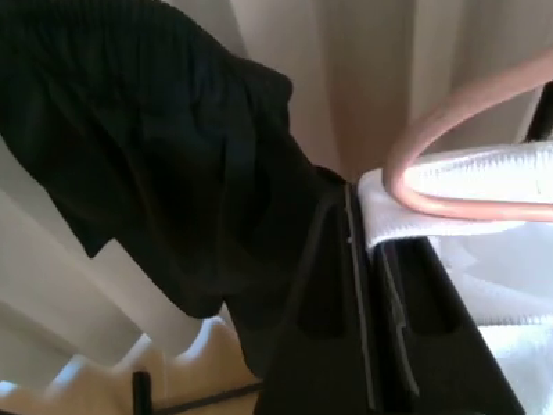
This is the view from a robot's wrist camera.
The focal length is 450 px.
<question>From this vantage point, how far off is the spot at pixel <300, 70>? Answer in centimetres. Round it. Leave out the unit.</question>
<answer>63</answer>
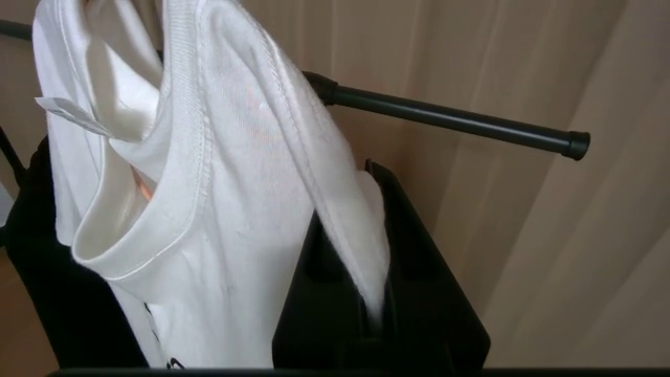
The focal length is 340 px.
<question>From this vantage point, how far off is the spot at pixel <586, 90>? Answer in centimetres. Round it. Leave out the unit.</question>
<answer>47</answer>
